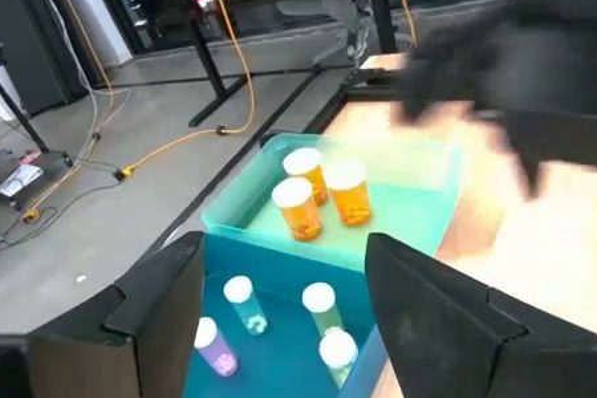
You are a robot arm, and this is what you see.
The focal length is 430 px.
<question>How far to go forward till I'm level with the teal bin at x=414, y=166, in inches? Just the number.</question>
<answer>15.2</answer>
<question>Which way is the teal bin at x=414, y=166, left or right of the gripper jaws?</question>
<answer>right</answer>
<question>The white cap at x=292, y=191 within 24 in of the fingers' ends? (Y/N)</question>
<answer>Y</answer>
